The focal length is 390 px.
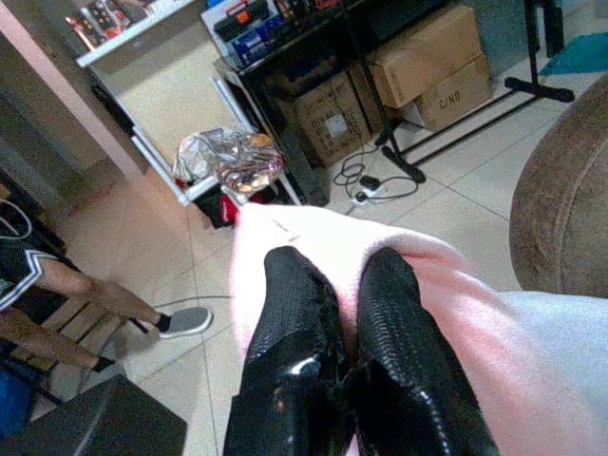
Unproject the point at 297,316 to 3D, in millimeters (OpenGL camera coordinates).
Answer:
(-1, -15, -66)

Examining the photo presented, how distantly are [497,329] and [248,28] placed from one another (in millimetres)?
1873

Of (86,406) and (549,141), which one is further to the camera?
(86,406)

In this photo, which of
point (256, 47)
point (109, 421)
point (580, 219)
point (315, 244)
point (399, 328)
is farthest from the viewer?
point (256, 47)

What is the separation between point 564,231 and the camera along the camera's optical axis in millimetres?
455

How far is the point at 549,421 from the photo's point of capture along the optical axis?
0.325 ft

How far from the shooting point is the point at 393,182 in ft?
5.318

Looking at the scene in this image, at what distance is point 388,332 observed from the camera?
0.207 ft

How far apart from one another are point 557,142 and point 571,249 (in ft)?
0.430

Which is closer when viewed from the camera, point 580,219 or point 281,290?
point 281,290

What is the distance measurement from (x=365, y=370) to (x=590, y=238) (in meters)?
0.501

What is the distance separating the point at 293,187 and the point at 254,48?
617mm

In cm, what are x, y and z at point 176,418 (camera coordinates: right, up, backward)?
(-39.3, -58.4, -117.6)

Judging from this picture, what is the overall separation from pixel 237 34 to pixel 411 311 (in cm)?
189.2

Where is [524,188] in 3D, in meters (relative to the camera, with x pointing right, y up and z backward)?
(0.280, 0.049, -0.490)

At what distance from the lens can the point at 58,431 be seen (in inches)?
38.40

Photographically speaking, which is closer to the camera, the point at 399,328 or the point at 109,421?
the point at 399,328

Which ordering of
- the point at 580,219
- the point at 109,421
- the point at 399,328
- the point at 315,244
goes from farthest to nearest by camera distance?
the point at 109,421 > the point at 580,219 > the point at 315,244 > the point at 399,328

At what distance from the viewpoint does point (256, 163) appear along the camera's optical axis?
158.7 centimetres

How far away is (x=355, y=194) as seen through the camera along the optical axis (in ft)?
5.502

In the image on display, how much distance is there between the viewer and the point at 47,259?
121.6 cm

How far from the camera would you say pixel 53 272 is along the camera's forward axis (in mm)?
1221

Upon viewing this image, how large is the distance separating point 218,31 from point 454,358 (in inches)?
76.23
